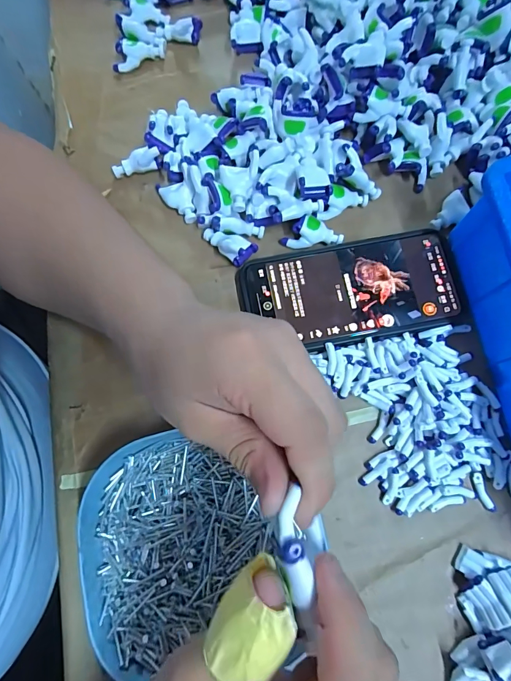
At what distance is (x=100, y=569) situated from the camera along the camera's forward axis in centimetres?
22.6

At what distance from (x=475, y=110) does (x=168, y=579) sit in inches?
17.06

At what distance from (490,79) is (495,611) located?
1.296 ft

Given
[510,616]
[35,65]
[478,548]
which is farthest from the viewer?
[35,65]

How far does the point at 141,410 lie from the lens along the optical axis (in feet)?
0.868

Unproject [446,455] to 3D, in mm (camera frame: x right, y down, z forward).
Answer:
(129, 78, 242)

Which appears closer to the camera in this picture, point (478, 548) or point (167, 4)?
point (478, 548)

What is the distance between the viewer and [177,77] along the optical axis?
1.156ft

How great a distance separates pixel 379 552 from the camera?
0.781 ft

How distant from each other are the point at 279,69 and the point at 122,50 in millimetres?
145

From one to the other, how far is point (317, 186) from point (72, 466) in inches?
10.96

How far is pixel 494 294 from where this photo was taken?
0.817 ft

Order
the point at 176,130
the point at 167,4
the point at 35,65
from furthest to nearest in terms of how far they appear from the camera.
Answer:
1. the point at 35,65
2. the point at 167,4
3. the point at 176,130

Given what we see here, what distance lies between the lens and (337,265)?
0.916ft

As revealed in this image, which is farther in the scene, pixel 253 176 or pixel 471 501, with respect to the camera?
pixel 253 176

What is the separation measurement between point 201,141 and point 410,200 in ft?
0.607

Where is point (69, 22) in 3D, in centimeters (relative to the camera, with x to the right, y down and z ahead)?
(-17.8, -30.4, 36.2)

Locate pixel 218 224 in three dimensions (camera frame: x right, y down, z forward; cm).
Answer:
(-2.9, -9.1, 29.0)

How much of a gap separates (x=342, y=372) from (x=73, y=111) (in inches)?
13.23

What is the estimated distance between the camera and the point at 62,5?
0.366 metres

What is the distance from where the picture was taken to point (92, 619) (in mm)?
212

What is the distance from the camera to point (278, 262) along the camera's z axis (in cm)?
28.3

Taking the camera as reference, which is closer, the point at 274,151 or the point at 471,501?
the point at 471,501
